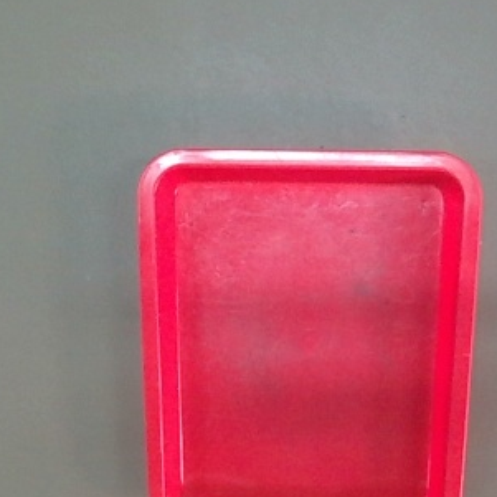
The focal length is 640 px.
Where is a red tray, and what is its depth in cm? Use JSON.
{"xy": [307, 276], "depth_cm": 53.0}
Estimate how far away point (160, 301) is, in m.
0.52
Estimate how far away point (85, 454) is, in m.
0.57
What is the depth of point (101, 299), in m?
0.54
